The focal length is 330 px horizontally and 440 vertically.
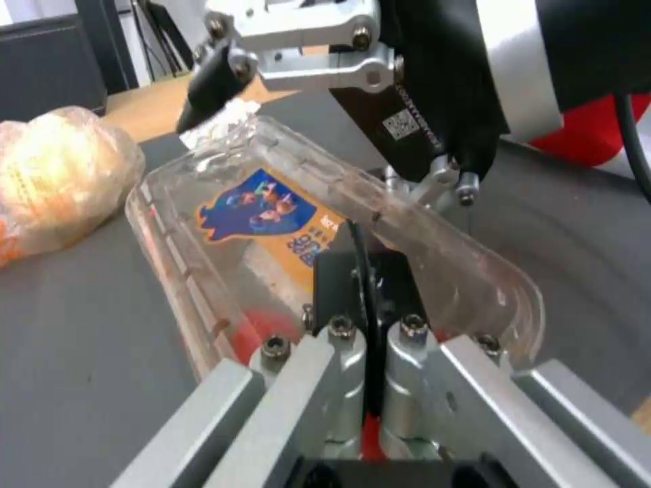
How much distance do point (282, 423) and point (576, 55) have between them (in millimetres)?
99

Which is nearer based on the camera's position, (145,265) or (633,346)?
(633,346)

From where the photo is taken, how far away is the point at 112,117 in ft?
1.50

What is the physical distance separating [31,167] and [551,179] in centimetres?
35.1

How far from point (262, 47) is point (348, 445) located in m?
0.10

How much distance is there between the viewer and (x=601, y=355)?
0.450 feet

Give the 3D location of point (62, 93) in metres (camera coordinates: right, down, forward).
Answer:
(-0.356, -0.156, 0.442)

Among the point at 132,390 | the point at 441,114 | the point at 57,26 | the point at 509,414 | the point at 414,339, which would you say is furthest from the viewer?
the point at 57,26

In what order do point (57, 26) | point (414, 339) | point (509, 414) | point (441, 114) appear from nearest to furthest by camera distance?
point (509, 414) < point (414, 339) < point (441, 114) < point (57, 26)

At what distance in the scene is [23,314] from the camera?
0.625 ft

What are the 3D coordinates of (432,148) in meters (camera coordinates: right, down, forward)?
(0.043, -0.029, 0.132)

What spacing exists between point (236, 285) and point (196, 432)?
122 mm

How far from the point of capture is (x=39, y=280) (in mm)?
210

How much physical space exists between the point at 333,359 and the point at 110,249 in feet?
0.69

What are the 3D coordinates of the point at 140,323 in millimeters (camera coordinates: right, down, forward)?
(-100, 32, 178)

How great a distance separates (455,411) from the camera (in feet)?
0.26

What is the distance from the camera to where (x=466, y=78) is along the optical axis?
10.5cm

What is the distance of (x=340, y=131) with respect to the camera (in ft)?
1.06

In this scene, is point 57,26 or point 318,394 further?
point 57,26

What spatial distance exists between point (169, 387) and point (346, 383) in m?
0.10

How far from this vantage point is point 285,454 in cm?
6.1

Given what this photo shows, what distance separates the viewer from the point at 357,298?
10.8 centimetres
